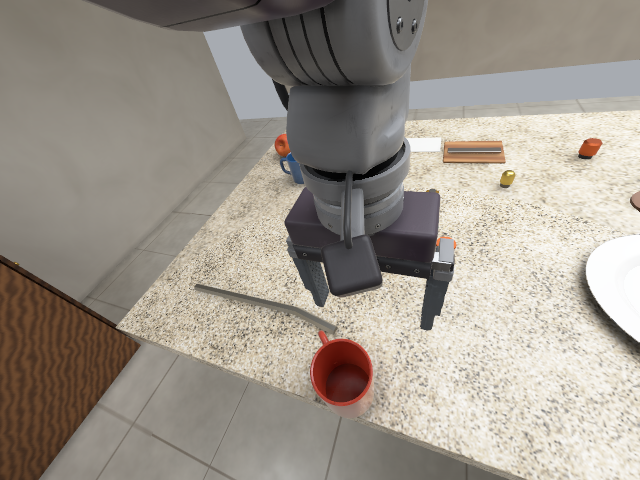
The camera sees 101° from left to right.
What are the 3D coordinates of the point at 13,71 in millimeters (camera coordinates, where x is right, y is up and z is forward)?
(-1633, 898, 1398)

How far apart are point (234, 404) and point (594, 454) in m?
1.206

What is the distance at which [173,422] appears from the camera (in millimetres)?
1168

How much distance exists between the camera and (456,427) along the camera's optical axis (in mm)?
367

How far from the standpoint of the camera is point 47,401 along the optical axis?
43.81 inches

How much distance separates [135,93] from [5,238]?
1260 millimetres

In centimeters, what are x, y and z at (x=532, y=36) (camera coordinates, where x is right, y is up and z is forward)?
(222.9, 213.4, 275.2)

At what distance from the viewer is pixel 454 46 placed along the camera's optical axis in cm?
301.5

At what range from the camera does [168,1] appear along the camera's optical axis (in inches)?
2.49

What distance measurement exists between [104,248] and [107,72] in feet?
3.983

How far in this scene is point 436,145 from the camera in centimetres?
85.5

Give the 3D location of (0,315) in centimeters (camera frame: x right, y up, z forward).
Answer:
(-116.5, -27.5, 95.7)

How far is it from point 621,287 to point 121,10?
0.687 m

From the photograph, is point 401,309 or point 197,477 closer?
point 401,309

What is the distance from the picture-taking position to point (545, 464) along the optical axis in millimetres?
326

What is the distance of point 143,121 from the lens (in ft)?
6.715

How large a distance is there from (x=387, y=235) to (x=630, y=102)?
3.384 m

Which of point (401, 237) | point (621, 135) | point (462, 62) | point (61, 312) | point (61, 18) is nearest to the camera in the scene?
point (401, 237)

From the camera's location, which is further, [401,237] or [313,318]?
[313,318]

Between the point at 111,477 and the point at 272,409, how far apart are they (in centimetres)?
69.3

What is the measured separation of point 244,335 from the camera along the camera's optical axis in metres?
0.527

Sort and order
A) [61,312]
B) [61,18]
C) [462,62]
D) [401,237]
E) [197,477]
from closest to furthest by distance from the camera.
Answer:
[401,237] → [197,477] → [61,312] → [61,18] → [462,62]

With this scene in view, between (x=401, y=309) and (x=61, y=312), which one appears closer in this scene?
(x=401, y=309)
